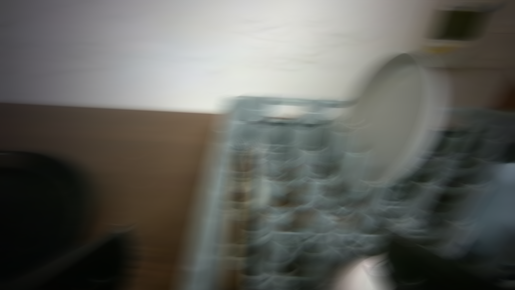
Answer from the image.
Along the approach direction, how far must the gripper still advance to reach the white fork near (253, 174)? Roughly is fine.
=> Still 0.25 metres.
